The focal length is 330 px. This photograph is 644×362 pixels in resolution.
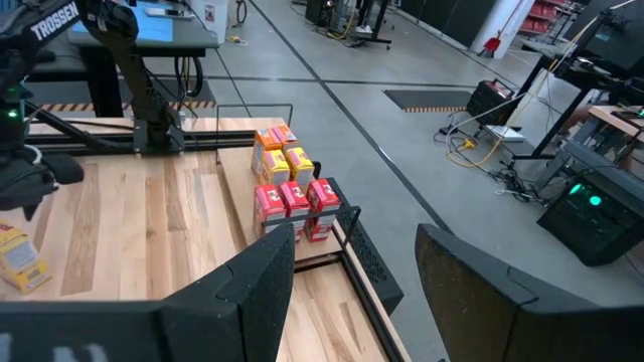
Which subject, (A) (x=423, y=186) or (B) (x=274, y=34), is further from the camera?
(B) (x=274, y=34)

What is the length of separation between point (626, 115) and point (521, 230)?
1.068 metres

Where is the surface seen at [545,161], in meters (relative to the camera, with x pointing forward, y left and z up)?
(3.134, -2.131, 0.209)

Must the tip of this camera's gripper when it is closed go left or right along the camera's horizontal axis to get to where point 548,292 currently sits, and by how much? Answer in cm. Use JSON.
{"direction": "right", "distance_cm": 3.2}

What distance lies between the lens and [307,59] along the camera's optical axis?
4106 millimetres

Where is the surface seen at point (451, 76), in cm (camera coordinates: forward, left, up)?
(485.6, -187.4, 158.7)

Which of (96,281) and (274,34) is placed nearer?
(96,281)

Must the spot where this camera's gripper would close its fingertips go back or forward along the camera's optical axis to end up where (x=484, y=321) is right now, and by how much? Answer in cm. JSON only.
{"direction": "back", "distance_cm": 4.1}

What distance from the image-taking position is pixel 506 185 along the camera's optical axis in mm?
2814

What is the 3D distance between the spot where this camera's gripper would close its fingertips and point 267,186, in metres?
0.553

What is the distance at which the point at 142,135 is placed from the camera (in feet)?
2.944

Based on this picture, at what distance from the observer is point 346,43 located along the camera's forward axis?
497.7 centimetres

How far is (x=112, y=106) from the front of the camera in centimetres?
113.4

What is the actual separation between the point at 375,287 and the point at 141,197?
0.728 meters

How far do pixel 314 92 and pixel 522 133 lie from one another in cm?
224.5

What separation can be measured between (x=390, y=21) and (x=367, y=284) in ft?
22.485

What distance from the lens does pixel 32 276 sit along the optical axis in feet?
1.803

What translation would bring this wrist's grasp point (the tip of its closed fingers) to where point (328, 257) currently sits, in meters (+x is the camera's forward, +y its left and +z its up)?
(0.630, 0.005, -0.152)

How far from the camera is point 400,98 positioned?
12.470ft

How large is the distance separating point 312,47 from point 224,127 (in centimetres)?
383.6

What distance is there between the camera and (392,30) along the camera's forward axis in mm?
6091

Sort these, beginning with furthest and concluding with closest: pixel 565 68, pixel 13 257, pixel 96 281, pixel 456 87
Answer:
1. pixel 456 87
2. pixel 565 68
3. pixel 96 281
4. pixel 13 257

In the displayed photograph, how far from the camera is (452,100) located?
412.2 centimetres

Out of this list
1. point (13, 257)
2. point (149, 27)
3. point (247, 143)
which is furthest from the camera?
point (149, 27)

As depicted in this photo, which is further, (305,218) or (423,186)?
(423,186)

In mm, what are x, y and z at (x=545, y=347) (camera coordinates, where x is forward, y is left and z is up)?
(52, -35, -27)

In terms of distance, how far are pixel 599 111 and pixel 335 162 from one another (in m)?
1.896
